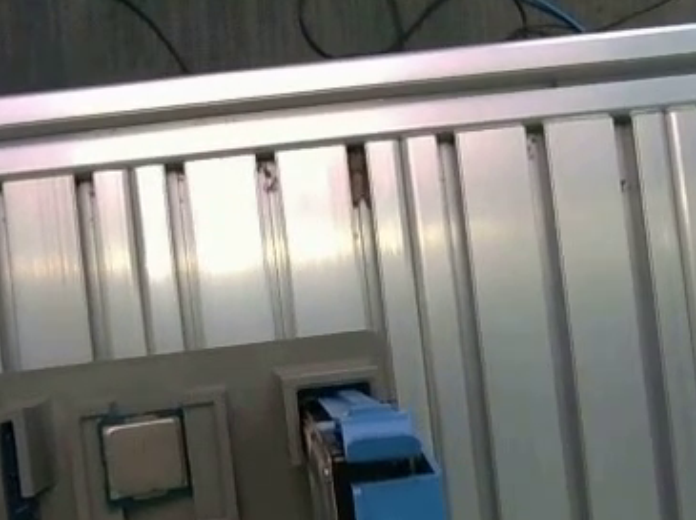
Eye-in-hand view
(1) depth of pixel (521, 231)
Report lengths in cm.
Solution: 34.4 centimeters
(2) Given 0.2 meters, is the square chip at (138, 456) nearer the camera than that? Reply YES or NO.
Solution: NO
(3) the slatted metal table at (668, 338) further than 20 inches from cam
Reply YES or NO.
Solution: NO
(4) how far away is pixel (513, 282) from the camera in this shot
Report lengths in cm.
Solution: 34.2 centimeters
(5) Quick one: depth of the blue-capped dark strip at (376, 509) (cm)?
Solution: 16.7 centimeters
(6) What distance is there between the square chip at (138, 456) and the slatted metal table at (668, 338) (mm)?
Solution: 236 millimeters
